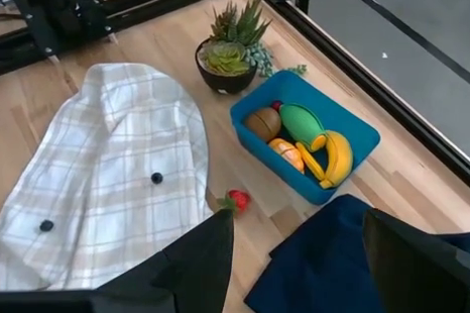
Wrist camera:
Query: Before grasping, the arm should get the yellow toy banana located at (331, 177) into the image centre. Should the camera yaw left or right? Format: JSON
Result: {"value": "right"}
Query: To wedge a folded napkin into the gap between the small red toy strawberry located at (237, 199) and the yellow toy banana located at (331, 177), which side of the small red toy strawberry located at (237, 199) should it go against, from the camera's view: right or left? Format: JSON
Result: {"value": "right"}
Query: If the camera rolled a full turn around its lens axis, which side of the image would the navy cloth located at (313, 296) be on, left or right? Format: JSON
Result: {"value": "right"}
